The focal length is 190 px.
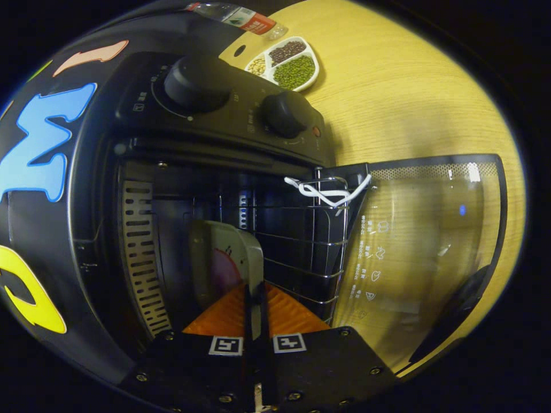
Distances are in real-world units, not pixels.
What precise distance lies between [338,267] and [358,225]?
52mm

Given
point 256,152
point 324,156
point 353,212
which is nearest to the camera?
point 256,152

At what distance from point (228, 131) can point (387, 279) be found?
0.182 m

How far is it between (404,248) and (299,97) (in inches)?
6.21

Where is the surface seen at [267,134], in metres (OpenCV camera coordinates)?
(-0.004, -0.049, 0.103)

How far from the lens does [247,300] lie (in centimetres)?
11.1

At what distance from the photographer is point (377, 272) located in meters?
0.143

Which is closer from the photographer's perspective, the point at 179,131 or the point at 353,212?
the point at 179,131

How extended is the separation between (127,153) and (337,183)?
127mm

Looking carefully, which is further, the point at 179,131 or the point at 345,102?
the point at 345,102

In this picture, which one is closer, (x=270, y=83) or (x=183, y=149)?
(x=183, y=149)

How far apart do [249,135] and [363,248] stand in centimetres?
14.4

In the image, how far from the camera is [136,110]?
0.050 metres

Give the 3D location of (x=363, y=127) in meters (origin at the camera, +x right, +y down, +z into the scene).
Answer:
(0.089, -0.087, 0.149)

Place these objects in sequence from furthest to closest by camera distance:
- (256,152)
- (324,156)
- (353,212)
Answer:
(324,156), (353,212), (256,152)

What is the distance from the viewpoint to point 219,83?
6.7 cm

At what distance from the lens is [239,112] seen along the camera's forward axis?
89 millimetres

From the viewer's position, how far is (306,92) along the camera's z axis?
18.8 cm

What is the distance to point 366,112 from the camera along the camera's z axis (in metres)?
0.143

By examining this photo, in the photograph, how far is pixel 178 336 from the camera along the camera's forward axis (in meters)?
0.054

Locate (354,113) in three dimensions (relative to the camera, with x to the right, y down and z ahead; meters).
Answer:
(0.084, -0.106, 0.153)

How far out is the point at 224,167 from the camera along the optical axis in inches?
3.76

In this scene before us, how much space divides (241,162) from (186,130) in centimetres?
3.8
